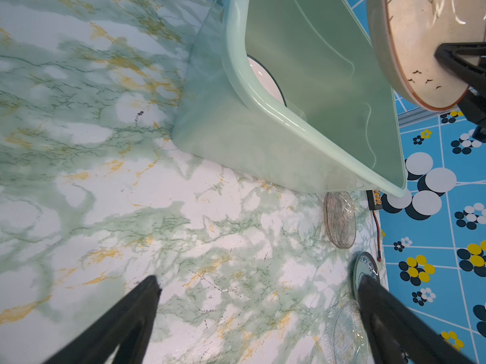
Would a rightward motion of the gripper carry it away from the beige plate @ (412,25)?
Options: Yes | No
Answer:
No
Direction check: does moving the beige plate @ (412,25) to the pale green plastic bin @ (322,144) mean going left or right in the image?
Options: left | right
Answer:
left
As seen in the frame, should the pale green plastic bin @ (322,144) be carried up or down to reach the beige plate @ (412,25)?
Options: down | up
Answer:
up
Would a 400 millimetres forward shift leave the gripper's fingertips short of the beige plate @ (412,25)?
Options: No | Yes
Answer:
No
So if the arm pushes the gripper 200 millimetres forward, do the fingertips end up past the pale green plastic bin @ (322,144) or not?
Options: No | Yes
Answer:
Yes
